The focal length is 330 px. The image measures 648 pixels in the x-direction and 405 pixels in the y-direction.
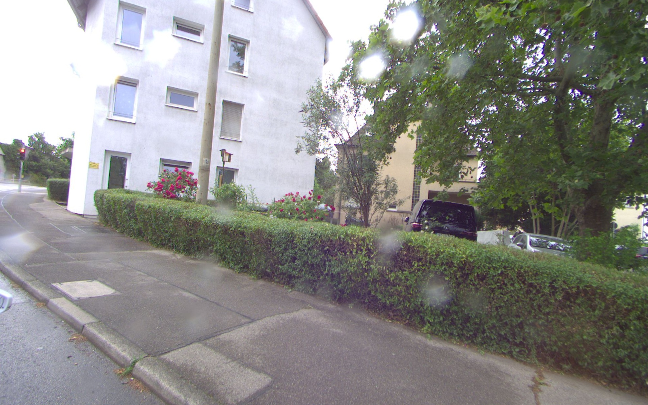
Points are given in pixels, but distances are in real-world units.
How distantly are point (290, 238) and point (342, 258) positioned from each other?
1032 mm

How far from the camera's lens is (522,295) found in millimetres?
3310

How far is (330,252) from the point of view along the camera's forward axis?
4975 millimetres

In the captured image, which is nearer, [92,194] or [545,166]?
[545,166]

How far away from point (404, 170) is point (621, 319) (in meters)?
24.0

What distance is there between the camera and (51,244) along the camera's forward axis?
6956 mm

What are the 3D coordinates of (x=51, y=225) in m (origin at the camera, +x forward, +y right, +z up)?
(9.38, -7.73, -0.38)

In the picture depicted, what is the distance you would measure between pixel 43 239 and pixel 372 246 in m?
7.48

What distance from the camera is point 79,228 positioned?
947 centimetres

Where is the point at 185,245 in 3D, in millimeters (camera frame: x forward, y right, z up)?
(7091, -2971, -690)

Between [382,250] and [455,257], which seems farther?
[382,250]

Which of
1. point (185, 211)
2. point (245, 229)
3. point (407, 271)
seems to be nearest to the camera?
point (407, 271)

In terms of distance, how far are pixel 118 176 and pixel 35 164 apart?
59040 mm

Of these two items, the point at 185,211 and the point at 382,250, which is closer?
the point at 382,250

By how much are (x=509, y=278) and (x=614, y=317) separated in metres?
0.91

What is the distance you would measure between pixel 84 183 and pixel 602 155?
51.2 feet

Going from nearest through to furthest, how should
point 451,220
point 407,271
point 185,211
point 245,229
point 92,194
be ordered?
point 407,271, point 245,229, point 185,211, point 451,220, point 92,194

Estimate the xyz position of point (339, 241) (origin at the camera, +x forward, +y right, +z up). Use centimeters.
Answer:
(477, 20, -42)

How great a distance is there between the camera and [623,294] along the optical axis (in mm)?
2935

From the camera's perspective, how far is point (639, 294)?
2.90m

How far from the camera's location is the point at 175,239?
7.36m

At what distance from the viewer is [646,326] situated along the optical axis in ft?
9.62

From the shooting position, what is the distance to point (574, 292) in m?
3.19
